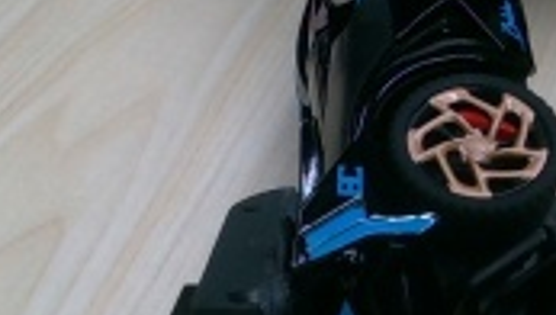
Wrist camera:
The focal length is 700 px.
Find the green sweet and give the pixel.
I can't spot any green sweet.
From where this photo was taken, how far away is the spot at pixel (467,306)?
77 mm
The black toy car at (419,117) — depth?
81 mm
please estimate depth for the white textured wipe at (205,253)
I'd need a view that shows the white textured wipe, and this one doesn't.
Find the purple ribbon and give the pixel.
I can't spot any purple ribbon.
